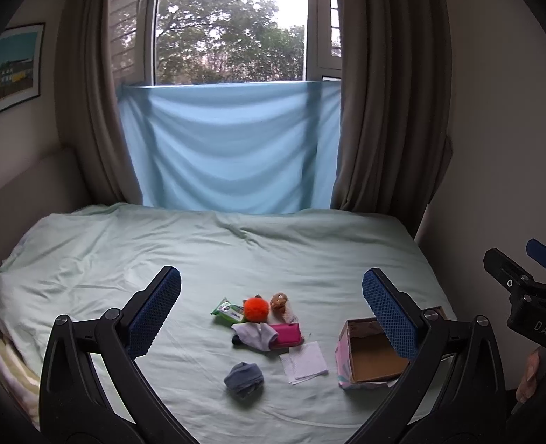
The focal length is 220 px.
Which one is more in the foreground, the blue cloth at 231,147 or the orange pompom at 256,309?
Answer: The orange pompom.
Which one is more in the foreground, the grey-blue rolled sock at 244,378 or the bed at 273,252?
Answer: The grey-blue rolled sock.
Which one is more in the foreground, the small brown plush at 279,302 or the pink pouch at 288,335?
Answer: The pink pouch.
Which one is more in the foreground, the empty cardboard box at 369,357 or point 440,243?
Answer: The empty cardboard box at 369,357.
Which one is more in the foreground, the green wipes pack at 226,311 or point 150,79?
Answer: The green wipes pack at 226,311.
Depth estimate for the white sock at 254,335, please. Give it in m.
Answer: Approx. 0.529 m.
